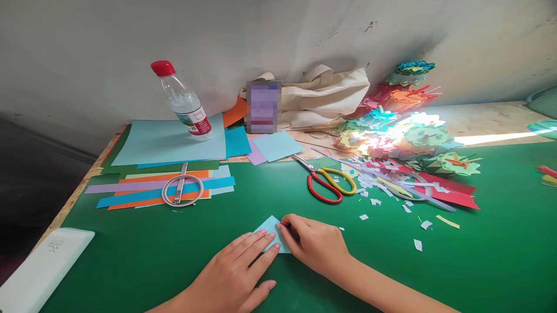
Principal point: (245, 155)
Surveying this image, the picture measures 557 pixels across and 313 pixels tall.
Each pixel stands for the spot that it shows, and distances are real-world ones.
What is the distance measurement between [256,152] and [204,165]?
140mm

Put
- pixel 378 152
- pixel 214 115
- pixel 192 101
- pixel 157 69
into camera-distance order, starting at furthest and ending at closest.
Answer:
pixel 214 115 > pixel 378 152 > pixel 192 101 > pixel 157 69

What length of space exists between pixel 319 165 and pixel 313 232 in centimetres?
19.8

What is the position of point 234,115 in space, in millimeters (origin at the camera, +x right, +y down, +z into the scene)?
(-33, -157, 406)

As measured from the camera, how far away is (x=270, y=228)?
25.2 centimetres

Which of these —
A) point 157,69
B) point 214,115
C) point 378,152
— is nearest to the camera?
point 157,69

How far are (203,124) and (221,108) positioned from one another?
0.432 feet

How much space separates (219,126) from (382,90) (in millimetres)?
445

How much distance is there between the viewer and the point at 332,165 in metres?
0.330

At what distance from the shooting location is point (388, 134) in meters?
0.327

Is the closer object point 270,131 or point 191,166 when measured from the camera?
point 191,166

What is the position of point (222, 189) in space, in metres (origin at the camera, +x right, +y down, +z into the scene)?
(-0.050, 0.098, 0.306)

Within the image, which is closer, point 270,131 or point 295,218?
point 295,218

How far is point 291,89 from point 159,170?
0.419 meters

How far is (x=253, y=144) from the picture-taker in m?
0.387

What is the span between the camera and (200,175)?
0.332 m

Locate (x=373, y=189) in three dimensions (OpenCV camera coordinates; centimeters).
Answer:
(27.3, 9.4, 29.4)

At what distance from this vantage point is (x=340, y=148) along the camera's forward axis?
1.185ft

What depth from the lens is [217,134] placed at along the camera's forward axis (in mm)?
410

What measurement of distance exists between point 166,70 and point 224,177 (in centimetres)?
28.1

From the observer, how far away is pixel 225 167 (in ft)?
1.124

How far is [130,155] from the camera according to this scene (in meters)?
0.390
